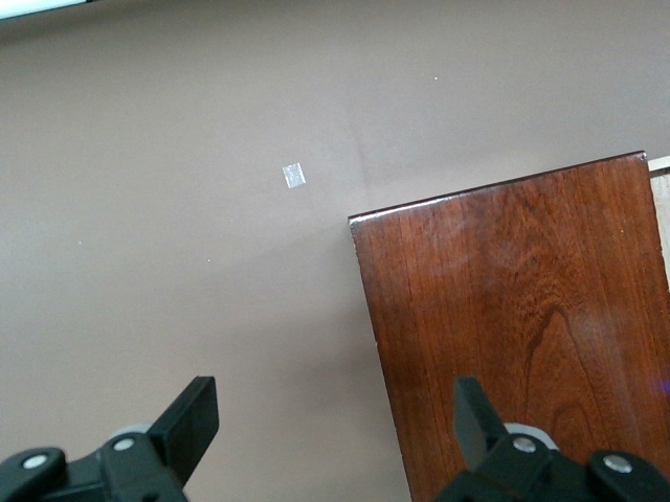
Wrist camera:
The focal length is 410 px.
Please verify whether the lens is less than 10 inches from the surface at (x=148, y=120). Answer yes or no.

No

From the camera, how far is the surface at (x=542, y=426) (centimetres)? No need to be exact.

The surface at (x=542, y=426) sits about 36 centimetres away.

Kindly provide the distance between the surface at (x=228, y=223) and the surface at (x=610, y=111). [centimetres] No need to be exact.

Close to 53 centimetres.

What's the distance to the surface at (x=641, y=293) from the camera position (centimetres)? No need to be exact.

The surface at (x=641, y=293) sits about 35 centimetres away.

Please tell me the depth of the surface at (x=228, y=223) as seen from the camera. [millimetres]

Around 555 millimetres.

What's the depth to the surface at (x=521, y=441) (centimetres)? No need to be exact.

Close to 11 centimetres.

